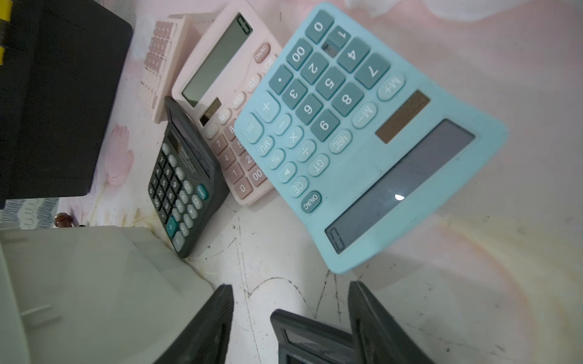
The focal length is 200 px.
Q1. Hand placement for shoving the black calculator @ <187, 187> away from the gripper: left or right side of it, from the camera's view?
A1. Right.

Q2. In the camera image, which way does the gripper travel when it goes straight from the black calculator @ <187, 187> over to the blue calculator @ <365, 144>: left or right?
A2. Right.

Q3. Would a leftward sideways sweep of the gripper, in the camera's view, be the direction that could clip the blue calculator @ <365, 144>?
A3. No.

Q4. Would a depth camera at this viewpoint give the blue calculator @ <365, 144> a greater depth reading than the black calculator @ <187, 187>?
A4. No.

